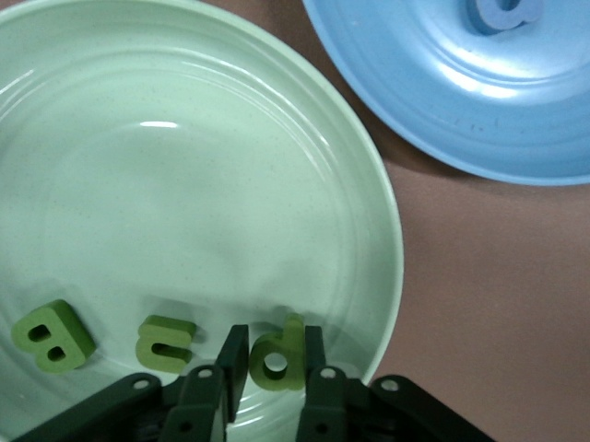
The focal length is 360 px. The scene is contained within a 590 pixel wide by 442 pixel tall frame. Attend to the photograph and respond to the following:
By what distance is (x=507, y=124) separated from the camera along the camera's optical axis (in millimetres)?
142

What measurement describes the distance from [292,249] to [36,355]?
12.3cm

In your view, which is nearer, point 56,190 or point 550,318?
point 56,190

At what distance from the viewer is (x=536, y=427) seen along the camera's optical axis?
184 millimetres

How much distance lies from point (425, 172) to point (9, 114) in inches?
6.67

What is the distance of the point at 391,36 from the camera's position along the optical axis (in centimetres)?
13.6

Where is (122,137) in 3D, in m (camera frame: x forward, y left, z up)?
(0.145, 0.072, 0.036)

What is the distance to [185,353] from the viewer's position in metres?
0.164

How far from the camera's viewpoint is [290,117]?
140 mm

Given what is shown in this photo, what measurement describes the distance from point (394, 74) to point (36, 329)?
186 mm

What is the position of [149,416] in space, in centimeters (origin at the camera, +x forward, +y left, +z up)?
(10.5, 4.4, -5.7)

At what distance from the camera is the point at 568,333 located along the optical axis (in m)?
0.173

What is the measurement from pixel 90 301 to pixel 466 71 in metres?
0.189

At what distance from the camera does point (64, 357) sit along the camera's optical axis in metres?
0.158

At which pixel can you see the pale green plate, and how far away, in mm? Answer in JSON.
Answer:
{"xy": [184, 184], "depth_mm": 150}

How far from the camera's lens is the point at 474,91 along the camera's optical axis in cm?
14.2

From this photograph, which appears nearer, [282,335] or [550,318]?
[282,335]

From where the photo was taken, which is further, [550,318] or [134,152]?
[550,318]
